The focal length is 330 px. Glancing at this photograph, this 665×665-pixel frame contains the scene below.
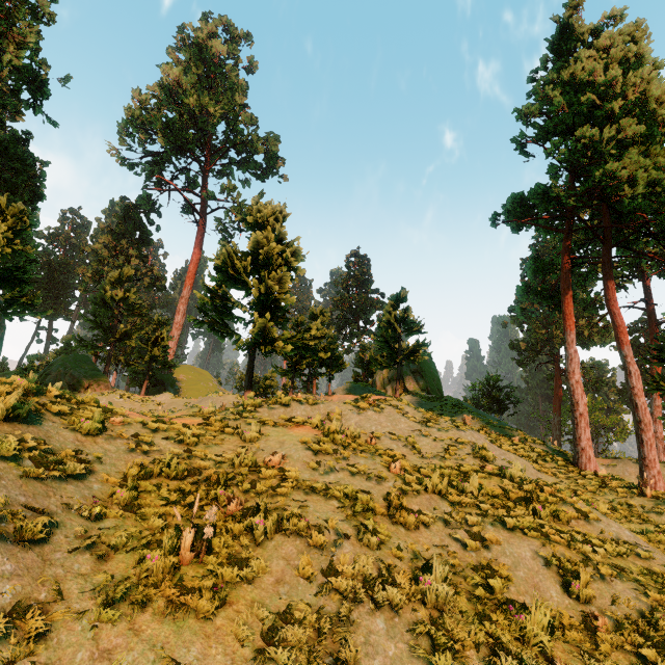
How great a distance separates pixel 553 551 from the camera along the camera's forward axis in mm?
6445

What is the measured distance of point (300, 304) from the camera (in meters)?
76.0

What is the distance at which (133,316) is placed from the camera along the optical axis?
131ft

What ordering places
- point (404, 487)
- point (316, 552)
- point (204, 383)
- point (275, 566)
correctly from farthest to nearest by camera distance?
1. point (204, 383)
2. point (404, 487)
3. point (316, 552)
4. point (275, 566)

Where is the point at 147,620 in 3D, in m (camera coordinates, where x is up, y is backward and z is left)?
(-3.04, -3.51, 1.96)

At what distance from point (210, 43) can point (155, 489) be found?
5952 centimetres

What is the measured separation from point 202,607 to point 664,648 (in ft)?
21.6

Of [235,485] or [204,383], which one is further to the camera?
[204,383]

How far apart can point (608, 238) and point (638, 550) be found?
15.5m

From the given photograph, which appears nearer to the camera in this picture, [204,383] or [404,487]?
[404,487]

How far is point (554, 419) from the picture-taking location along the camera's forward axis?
54281 millimetres

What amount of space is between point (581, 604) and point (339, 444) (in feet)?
18.0

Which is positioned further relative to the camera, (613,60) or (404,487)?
(613,60)

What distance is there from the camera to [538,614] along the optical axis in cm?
456

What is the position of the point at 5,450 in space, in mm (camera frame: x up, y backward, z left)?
(-1611, -4543, 4465)

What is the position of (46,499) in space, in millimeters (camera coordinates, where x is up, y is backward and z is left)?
(-2253, -4492, 3867)

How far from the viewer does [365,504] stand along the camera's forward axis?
21.2 feet

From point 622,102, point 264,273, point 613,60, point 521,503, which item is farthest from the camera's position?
point 613,60

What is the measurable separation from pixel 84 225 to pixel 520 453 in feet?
282

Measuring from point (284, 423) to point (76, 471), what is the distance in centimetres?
534

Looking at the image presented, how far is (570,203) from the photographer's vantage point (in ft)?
49.8

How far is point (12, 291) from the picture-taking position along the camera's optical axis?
10766 mm

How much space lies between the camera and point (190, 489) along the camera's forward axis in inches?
243
